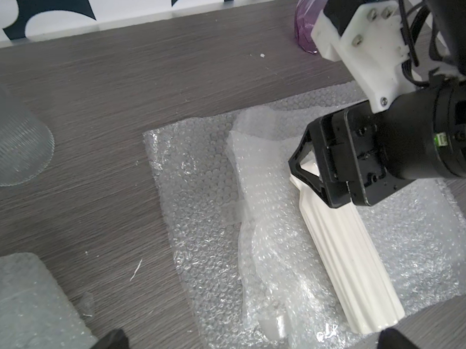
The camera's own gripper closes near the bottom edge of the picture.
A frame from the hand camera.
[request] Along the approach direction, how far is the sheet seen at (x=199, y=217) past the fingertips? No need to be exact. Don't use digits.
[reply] Two hundred fifteen millimetres.
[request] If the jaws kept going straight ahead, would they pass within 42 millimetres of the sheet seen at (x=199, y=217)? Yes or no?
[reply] No.
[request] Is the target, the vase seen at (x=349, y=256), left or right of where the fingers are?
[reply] Right.
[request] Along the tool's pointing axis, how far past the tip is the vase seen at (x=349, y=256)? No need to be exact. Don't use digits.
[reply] One hundred sixty-three millimetres.
